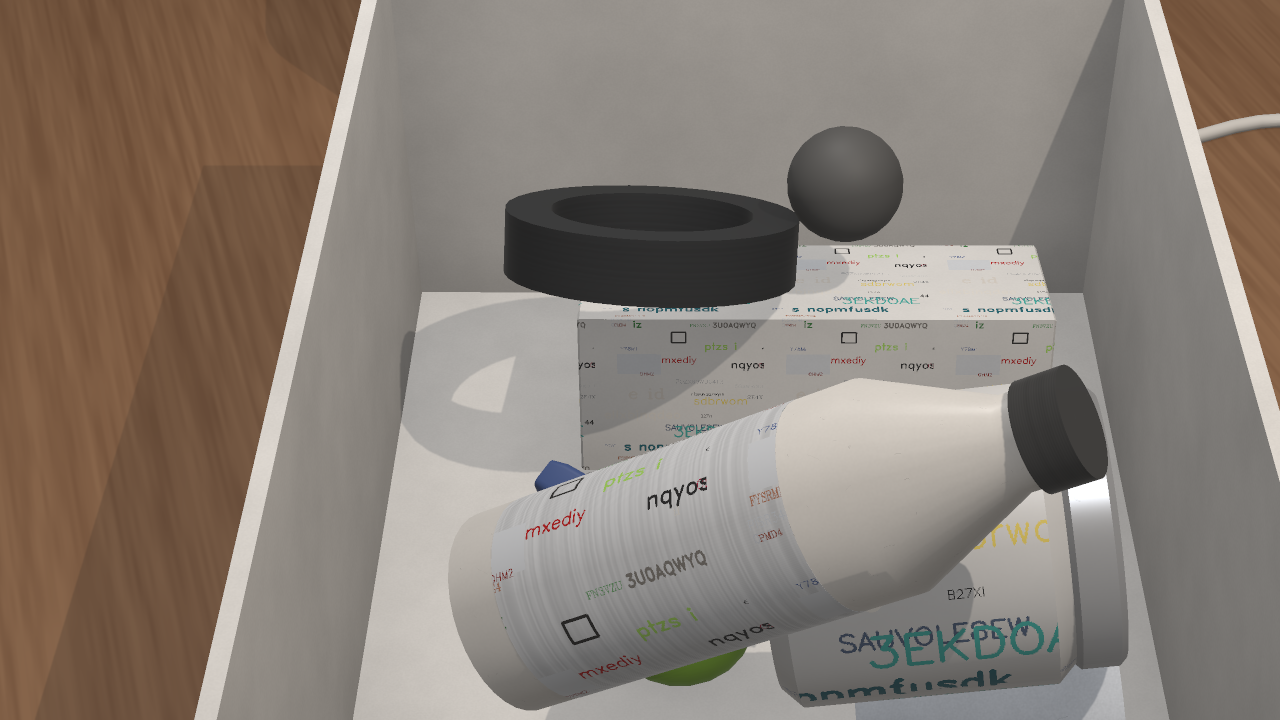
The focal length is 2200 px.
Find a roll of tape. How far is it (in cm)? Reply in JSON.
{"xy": [650, 256], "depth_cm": 76.9}
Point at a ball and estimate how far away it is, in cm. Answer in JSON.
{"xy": [845, 184], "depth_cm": 79.3}
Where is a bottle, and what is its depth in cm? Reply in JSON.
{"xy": [756, 529], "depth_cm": 55.9}
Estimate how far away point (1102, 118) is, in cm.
89.8
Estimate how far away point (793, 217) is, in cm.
82.1
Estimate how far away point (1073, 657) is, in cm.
63.4
